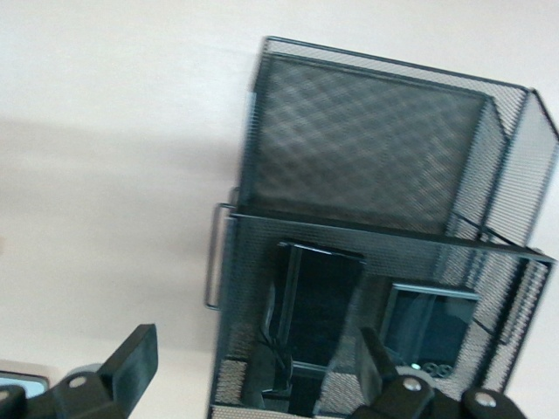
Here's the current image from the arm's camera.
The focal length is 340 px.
Suppose a fan blew on the basket near (367, 131) from the side that faces the centre of the picture. Which way would it get pushed, left or right? Answer: Right.
Would pushing the small squarish black phone near (428, 327) toward the gripper mean moving it rightward in the camera's view? Answer: No.
If a robot asked for the item further left, in the camera's view, chose wrongly, which did it take, the long slim black phone near (319, 298) or the small squarish black phone near (428, 327)? Answer: The small squarish black phone.
